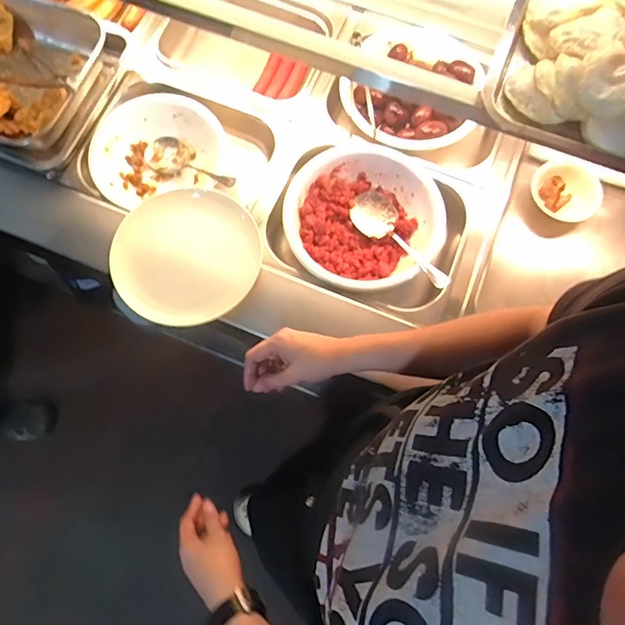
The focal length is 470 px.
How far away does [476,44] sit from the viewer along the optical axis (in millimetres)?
853

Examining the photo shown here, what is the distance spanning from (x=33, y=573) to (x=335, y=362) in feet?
4.46

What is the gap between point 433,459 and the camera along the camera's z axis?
32.2 cm

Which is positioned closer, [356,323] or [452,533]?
[452,533]

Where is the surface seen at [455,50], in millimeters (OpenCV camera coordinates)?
(257, -473, 850)

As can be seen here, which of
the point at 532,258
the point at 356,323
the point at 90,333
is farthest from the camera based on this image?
the point at 90,333

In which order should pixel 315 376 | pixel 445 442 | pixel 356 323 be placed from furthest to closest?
pixel 356 323, pixel 315 376, pixel 445 442

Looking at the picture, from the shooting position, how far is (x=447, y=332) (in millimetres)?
530

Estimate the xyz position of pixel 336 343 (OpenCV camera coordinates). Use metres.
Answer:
(0.029, 0.037, 0.574)

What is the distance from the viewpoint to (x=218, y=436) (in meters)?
1.50

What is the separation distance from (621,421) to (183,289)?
59.6cm

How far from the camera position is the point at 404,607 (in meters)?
0.28

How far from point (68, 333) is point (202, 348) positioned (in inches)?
15.63

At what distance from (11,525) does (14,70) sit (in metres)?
1.25

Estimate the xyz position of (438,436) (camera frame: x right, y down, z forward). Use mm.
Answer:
(86, 85, 327)

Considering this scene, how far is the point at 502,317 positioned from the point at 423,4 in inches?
26.78

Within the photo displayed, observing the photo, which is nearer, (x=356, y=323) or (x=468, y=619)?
(x=468, y=619)

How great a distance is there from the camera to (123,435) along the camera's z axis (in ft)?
4.86

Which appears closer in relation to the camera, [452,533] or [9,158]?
[452,533]

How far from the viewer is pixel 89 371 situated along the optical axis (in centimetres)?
142.7

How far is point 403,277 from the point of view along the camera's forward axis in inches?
29.67

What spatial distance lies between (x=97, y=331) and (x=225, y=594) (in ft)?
3.59

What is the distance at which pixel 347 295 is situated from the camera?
28.76 inches
